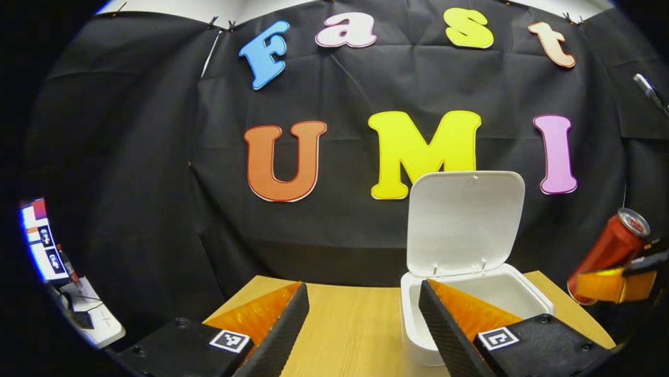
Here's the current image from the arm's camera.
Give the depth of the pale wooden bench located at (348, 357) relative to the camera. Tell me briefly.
The distance between the lens and the pale wooden bench located at (348, 357) is 36.8 centimeters.
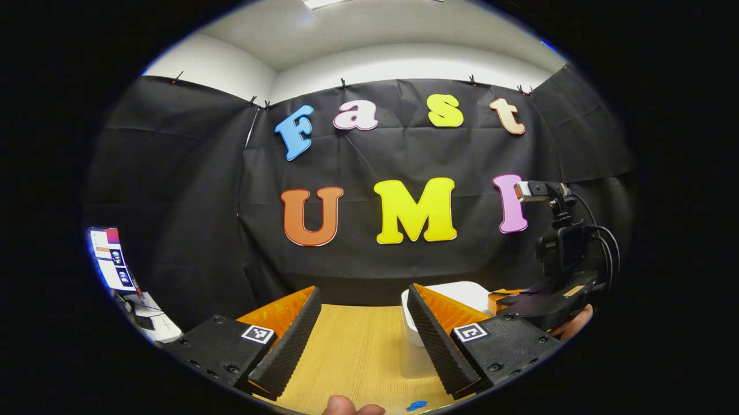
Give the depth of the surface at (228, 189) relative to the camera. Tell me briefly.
The distance between the lens and the surface at (228, 189) is 69.7 centimeters.
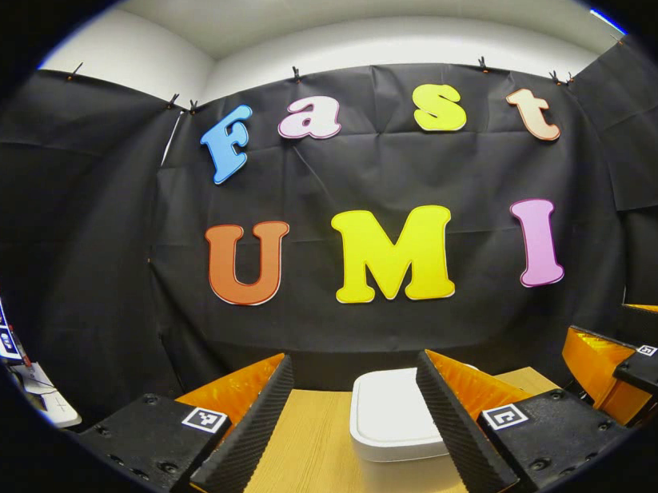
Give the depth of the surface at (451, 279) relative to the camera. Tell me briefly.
The distance between the lens and the surface at (451, 279) is 65.8 centimeters.
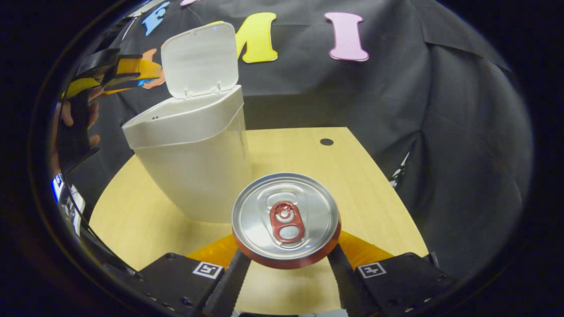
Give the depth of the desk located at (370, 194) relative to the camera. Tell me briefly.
The distance between the lens and the desk located at (370, 194) is 38.9 centimeters.
